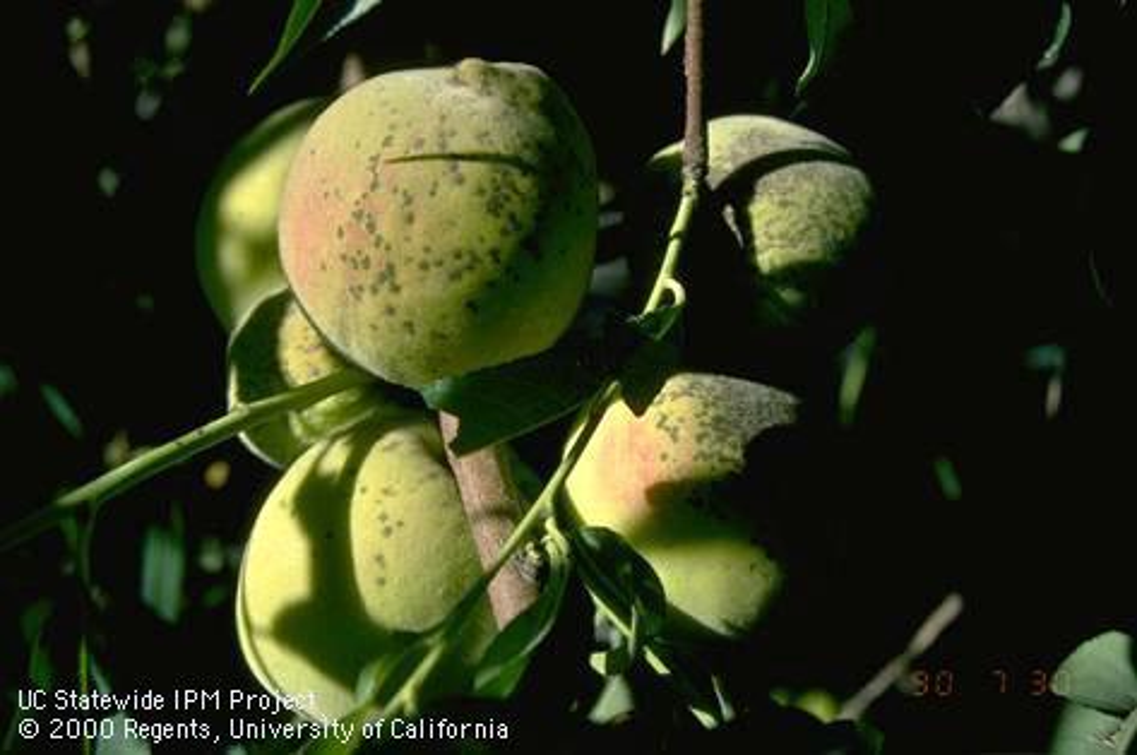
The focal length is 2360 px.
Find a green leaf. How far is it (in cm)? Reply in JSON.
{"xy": [537, 383], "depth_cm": 44.4}
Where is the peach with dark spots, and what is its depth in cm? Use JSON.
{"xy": [443, 220], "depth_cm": 46.2}
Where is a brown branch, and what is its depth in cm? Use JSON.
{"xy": [491, 518], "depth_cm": 49.1}
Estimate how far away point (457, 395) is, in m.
0.438
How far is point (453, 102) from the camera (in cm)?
47.2
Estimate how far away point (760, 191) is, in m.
0.510
